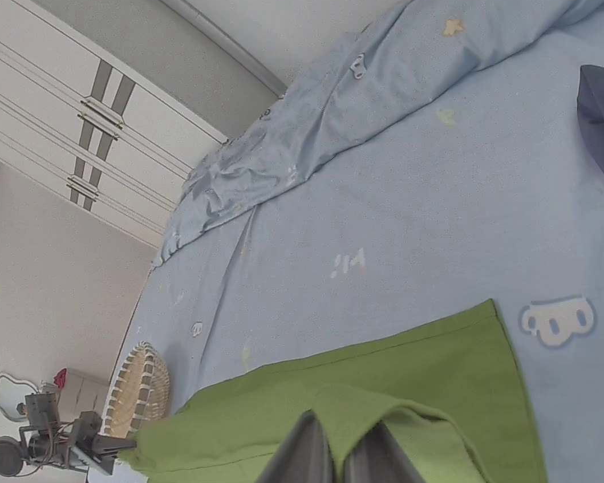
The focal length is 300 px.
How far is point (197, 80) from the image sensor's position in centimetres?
123.4

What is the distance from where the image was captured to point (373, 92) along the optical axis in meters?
0.432

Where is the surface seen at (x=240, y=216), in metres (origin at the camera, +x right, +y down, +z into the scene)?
(-0.148, -0.061, 0.712)

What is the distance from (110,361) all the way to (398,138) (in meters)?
3.695

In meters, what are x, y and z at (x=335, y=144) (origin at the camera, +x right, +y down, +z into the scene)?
(0.054, -0.164, 0.488)

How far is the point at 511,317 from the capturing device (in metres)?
0.181

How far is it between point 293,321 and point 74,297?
11.323 feet

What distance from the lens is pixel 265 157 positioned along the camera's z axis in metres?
0.624

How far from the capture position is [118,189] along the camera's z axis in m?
1.784

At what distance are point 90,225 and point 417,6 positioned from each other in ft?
10.104

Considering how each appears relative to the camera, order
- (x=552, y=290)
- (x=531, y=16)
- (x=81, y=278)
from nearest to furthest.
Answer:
(x=552, y=290) → (x=531, y=16) → (x=81, y=278)

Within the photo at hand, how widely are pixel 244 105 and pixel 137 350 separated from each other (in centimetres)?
118.9

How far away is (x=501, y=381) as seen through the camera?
0.162 metres

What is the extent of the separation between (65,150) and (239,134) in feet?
3.884

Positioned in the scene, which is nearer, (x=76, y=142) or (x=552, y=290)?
(x=552, y=290)

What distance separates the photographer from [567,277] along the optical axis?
160mm

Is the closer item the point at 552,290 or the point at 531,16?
the point at 552,290

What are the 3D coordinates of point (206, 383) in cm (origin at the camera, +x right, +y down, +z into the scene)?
(-16.4, 23.6, 45.7)

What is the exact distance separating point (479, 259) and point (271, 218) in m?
0.414

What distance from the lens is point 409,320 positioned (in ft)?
0.809

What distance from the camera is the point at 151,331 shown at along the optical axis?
2.850ft

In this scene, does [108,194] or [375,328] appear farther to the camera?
[108,194]

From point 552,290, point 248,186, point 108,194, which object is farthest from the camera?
point 108,194
